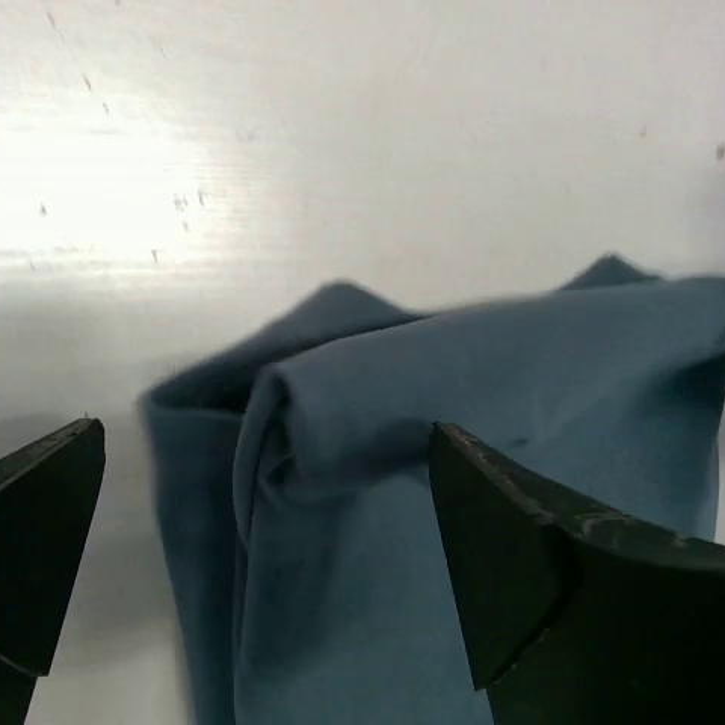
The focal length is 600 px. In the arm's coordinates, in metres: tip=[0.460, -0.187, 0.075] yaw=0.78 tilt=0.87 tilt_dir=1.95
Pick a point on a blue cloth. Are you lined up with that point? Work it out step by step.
Blue cloth: pixel (493, 393)
Going straight down, the gripper lands at: (197, 401)
Offset right in the image ≈ 0.082 m
Offset up in the image ≈ 0.005 m
Image right, in the arm's axes = (cos(yaw), sin(yaw)) = (cos(0.78), sin(0.78)) = (0.711, 0.703)
Image up, in the arm's axes = (-sin(yaw), cos(yaw)) = (-0.703, 0.711)
Move = offset right · image right + offset up · image up = 0.082 · (0.711, 0.703) + 0.005 · (-0.703, 0.711) = (0.055, 0.061) m
New position = tip + move = (0.460, -0.187) + (0.055, 0.061) = (0.515, -0.126) m
Distance to move = √(0.055² + 0.061²) = 0.082 m
Lined up (within 0.02 m)? 0.082 ≥ 0.02, so no
